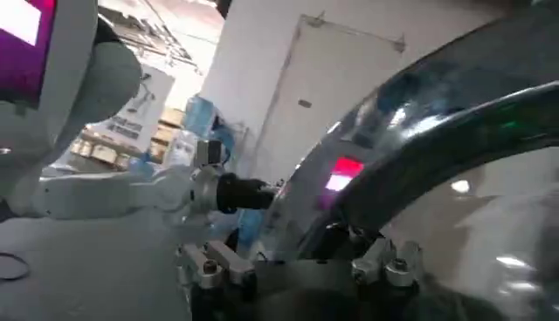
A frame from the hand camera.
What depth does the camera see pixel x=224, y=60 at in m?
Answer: 3.22
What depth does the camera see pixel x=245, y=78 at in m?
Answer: 3.21
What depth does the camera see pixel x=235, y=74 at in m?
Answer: 3.21
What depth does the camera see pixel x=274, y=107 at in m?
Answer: 3.20
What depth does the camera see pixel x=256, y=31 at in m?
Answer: 3.21
